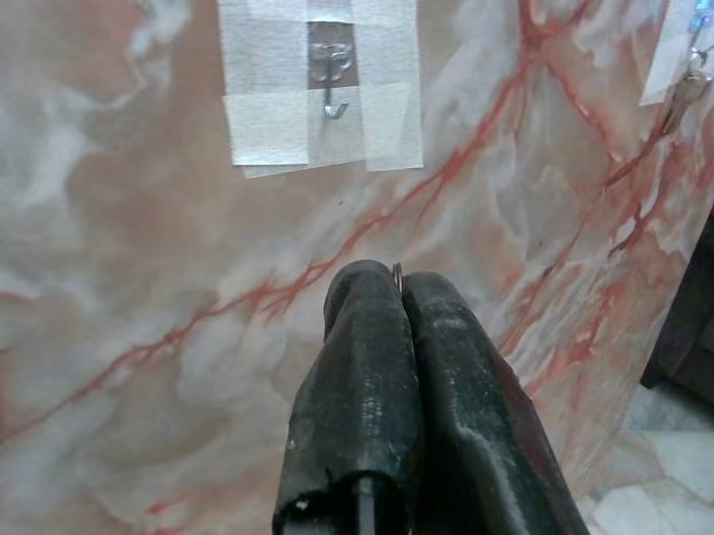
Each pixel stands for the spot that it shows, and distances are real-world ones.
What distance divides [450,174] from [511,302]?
143 millimetres

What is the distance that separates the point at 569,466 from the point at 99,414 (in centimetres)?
62.5

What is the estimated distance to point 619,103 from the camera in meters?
0.32

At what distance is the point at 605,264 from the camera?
418 millimetres

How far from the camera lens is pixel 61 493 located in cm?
21.7

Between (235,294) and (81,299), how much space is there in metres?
0.06

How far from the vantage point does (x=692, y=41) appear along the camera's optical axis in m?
0.34

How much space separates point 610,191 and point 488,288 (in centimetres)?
14.1

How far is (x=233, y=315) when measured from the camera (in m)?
0.22

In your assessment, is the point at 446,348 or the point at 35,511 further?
the point at 35,511

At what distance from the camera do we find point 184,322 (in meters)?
0.21

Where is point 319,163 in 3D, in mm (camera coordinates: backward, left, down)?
(-213, 17, -44)

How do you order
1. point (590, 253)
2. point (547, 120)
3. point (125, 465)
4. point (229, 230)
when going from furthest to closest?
point (590, 253)
point (547, 120)
point (125, 465)
point (229, 230)

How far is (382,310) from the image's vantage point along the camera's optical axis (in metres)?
0.07

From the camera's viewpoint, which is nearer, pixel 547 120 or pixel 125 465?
pixel 125 465

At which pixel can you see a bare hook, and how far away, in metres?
(329,98), 0.202 metres

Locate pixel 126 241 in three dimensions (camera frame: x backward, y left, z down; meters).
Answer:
(-0.183, 0.092, -0.006)

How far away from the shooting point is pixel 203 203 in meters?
0.19
